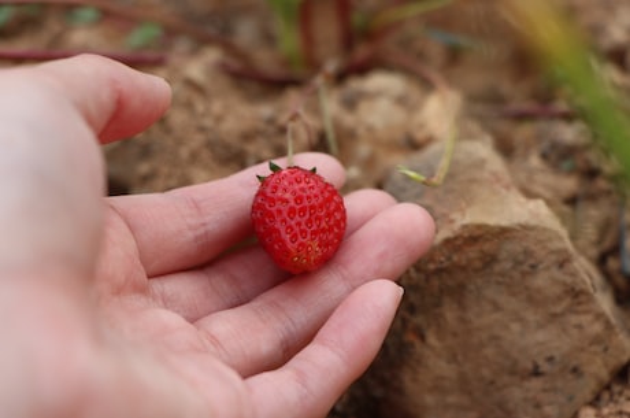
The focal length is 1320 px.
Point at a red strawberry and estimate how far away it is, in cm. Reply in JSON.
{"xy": [297, 218], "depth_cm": 29.0}
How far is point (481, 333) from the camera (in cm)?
30.9
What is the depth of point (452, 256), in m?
0.311
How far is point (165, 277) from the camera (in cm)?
29.5
